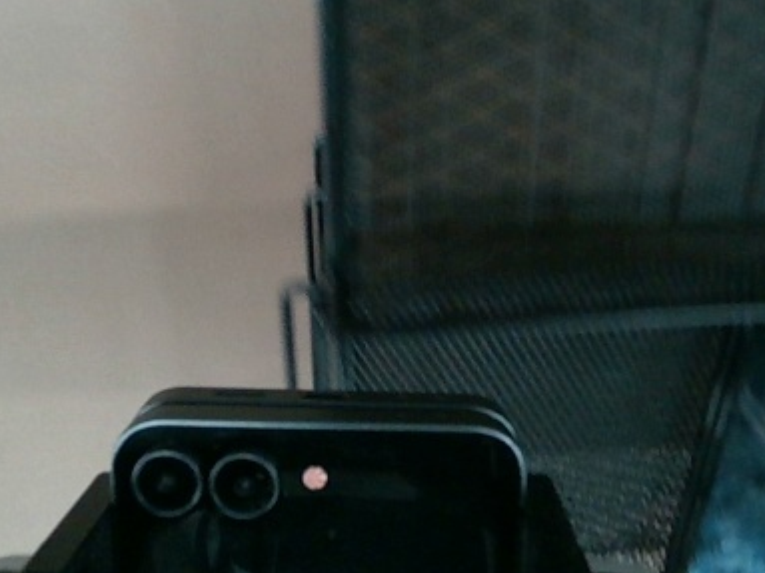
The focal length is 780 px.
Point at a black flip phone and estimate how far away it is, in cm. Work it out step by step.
Pixel: (316, 546)
Edges: (116, 545), (518, 545)
Size in pixels = 518 - 116 = 402 px
Real size ≈ 7.3 cm
Depth = focal length * real size / size in pixels = 780 * 7.3 / 402 = 14.2 cm
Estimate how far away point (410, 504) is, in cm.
14.0
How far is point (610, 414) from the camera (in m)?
0.231
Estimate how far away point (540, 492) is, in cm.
14.2
